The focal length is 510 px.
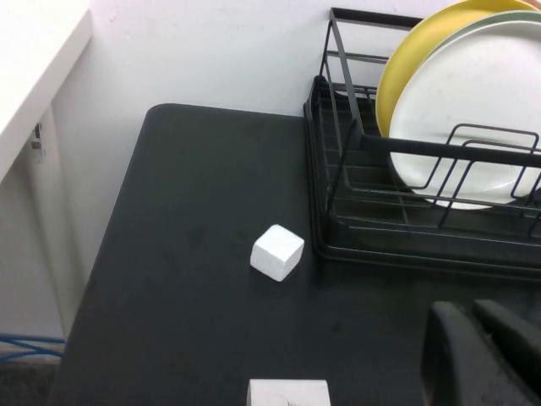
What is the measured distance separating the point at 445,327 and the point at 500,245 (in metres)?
0.45

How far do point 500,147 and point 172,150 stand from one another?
14.25 inches

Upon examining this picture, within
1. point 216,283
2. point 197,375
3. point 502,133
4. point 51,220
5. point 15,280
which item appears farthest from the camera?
point 15,280

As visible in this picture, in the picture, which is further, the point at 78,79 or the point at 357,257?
the point at 78,79

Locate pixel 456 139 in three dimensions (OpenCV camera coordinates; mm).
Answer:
(200, -75, 545)

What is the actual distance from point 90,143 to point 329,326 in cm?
51.2

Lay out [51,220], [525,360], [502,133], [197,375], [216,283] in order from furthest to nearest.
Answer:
[51,220] → [502,133] → [216,283] → [197,375] → [525,360]

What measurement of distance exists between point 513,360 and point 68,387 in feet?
1.08

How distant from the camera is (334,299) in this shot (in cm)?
44.4

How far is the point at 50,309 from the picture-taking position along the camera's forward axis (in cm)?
96.8

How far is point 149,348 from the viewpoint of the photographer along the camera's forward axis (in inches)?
15.07

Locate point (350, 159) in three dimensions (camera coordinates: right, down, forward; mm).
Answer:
(99, -60, 607)

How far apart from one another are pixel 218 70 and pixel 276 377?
18.05 inches

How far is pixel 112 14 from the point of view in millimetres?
653

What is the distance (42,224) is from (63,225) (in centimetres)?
3.0

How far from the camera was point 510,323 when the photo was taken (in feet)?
0.32

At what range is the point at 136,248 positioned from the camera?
0.47 m

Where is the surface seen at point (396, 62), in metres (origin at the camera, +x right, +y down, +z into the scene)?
(0.136, -0.156, 0.540)

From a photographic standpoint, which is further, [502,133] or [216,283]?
[502,133]

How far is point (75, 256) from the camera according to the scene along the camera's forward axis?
870 mm

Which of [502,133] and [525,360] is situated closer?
[525,360]

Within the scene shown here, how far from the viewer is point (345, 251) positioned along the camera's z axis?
1.553 ft

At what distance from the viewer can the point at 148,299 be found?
1.379 feet
